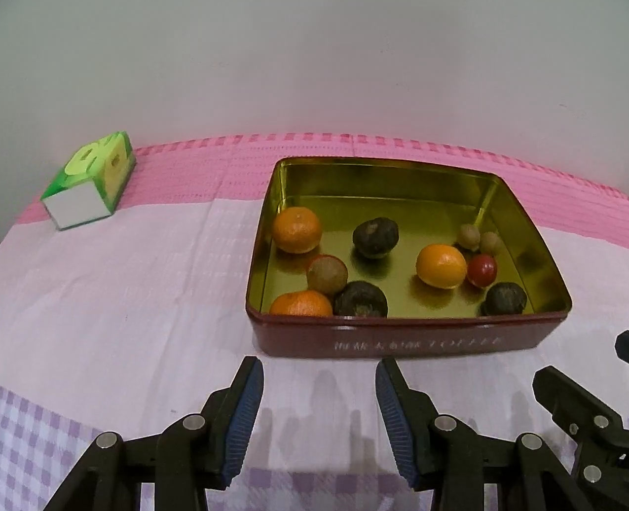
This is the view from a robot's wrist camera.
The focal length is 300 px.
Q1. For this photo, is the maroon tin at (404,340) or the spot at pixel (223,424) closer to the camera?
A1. The spot at pixel (223,424)

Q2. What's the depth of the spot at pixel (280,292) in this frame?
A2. 238 mm

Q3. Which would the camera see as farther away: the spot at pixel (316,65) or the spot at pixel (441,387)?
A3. The spot at pixel (316,65)

